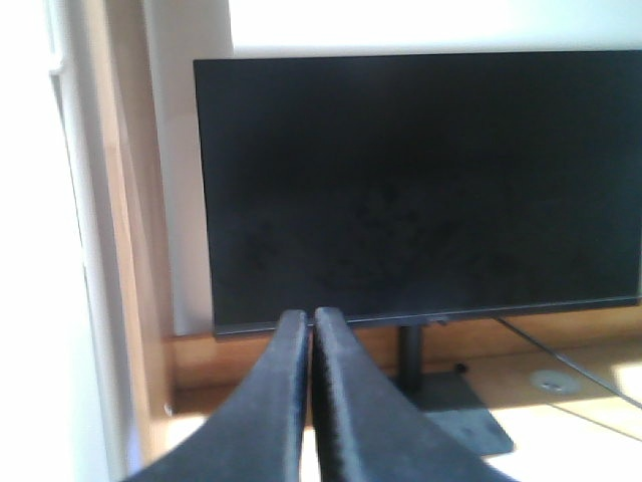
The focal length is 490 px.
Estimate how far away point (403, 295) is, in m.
0.593
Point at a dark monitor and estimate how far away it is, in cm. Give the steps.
Location: (453, 186)
Opposite edges: (418, 55), (424, 320)
Apparent size = sqrt((424 - 418)^2 + (320 - 55)^2) = 265 px
Real size ≈ 30.6 cm
Depth = focal length * real size / apparent size = 490 * 30.6 / 265 = 56.6 cm
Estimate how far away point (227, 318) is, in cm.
56.9
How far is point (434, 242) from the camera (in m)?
0.585
